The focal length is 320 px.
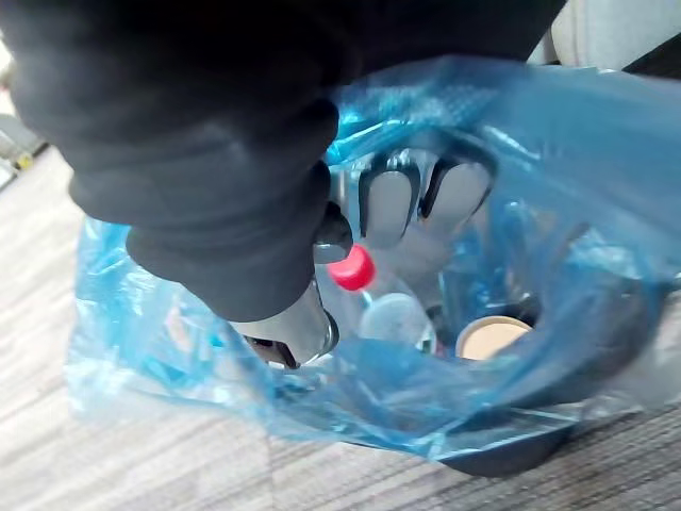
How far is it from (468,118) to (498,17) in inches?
1.01

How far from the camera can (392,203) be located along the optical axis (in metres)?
0.096

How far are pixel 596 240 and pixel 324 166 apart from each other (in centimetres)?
15.2

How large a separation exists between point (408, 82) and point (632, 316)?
0.192 meters

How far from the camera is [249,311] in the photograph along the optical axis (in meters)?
0.076

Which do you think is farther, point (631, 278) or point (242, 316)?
point (631, 278)

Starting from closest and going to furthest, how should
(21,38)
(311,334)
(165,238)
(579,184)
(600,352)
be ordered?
1. (21,38)
2. (165,238)
3. (311,334)
4. (579,184)
5. (600,352)

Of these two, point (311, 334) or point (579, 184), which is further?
point (579, 184)

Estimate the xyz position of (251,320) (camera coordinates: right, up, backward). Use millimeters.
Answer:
(-20, -14, -79)

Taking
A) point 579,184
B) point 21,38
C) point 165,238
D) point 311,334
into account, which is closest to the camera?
point 21,38

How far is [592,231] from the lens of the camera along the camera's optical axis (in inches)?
5.88

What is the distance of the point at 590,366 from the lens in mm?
194

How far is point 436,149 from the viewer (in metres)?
0.083

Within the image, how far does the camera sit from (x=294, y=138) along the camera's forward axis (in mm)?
54

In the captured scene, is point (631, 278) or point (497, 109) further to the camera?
point (631, 278)

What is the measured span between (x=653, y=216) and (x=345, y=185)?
0.436 feet

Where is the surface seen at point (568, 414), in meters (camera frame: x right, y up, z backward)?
(0.150, -0.095, -0.202)

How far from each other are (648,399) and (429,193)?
254mm

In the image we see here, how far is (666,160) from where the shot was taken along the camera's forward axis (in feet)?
0.361

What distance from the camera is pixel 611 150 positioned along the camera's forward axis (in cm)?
11.9

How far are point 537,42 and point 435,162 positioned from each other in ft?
0.102

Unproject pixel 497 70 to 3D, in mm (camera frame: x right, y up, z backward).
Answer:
(34, 40, -66)

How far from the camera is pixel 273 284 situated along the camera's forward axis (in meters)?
0.073
